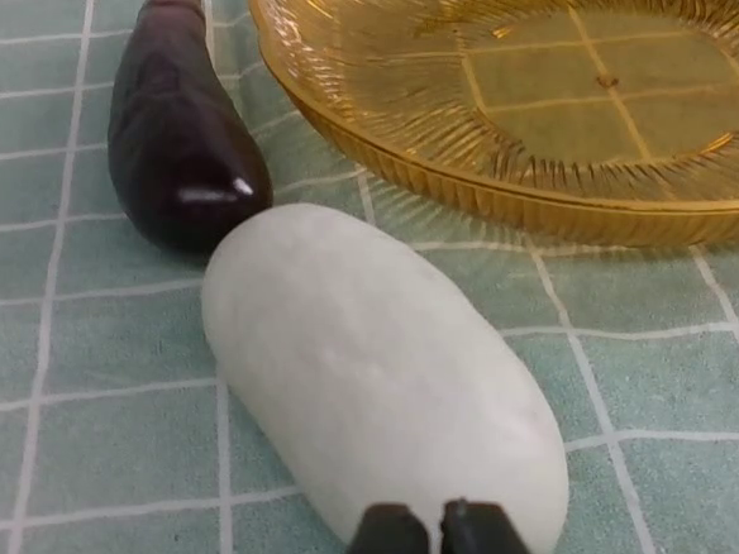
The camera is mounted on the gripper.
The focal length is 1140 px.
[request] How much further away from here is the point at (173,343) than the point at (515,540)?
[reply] The point at (173,343) is 8.3in farther back.
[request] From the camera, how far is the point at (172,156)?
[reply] The depth is 12.7in.
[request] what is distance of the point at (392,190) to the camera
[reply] 14.0in, roughly.
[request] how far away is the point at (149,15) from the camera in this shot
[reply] It's roughly 15.9in from the lens.
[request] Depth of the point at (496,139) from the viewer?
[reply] The depth is 15.1in.
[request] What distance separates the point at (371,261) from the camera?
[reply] I'd say 10.5in.
